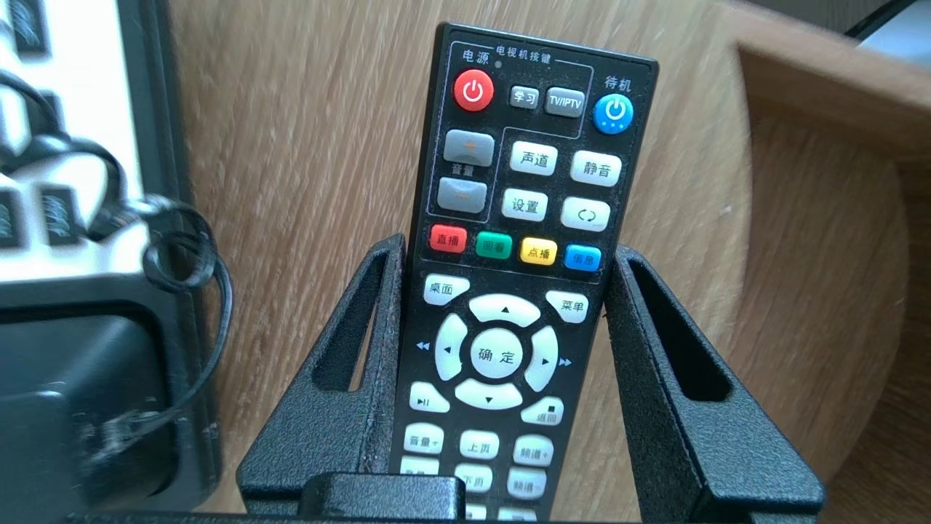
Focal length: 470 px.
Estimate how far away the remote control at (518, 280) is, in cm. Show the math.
Physical span ≈ 4.9 cm
Endpoints: (406, 260), (602, 296)
Span in pixels = √((602 − 406)² + (296 − 260)²) = 199 px
Distance from the camera = focal length × physical span ÷ span in pixels = 470 × 4.9 ÷ 199 = 11.6 cm
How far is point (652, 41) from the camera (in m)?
0.15
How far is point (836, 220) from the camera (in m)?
0.26
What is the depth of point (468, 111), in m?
0.11
